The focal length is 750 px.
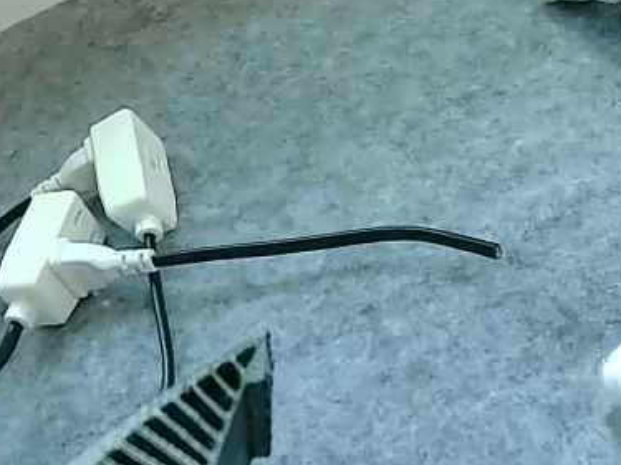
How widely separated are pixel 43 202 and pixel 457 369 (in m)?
0.17

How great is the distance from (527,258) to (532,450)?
2.57 inches

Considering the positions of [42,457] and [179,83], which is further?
[179,83]

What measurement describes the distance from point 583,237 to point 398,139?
8.3cm

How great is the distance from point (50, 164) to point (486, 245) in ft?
0.70

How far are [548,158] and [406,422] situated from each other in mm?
111

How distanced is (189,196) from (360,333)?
10.4cm

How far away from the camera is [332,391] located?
23.7 cm

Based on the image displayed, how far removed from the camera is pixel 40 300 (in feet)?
0.89

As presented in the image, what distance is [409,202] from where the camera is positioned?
0.903 ft

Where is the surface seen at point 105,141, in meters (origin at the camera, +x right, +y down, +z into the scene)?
(-0.083, -0.037, 0.301)

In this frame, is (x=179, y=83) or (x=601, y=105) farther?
(x=179, y=83)

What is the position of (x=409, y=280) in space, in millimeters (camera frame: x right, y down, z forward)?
(34, 16, 254)

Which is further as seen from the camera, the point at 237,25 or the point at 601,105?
the point at 237,25

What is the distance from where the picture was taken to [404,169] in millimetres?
285

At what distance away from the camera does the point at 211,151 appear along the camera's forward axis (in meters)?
0.32

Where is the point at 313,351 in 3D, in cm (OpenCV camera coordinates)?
(0.1, 4.0, 24.8)

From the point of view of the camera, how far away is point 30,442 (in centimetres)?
25.8

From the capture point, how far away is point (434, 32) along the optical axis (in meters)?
0.33

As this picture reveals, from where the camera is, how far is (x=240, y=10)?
38.1cm

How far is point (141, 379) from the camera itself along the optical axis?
0.26m
